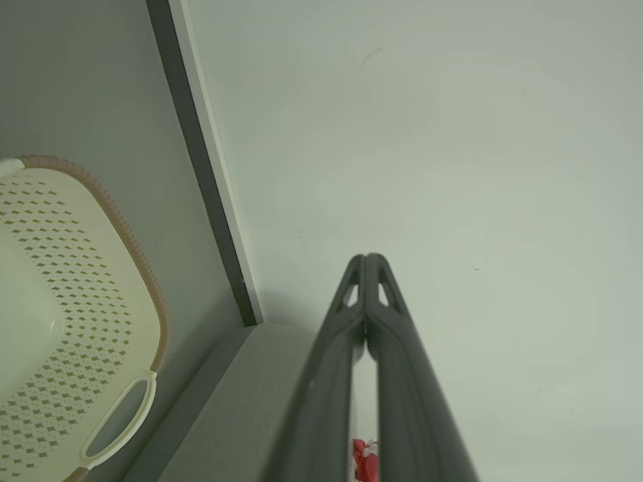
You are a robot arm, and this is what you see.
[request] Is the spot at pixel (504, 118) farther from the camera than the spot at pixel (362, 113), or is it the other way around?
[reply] spot at pixel (362, 113)
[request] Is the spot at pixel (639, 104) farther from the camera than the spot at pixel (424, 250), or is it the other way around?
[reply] spot at pixel (424, 250)
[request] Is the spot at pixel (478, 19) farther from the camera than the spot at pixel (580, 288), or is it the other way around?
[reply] spot at pixel (580, 288)
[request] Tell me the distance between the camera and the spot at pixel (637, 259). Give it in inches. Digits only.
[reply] 12.7
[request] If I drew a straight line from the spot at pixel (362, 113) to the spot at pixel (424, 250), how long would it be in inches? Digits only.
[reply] 7.1
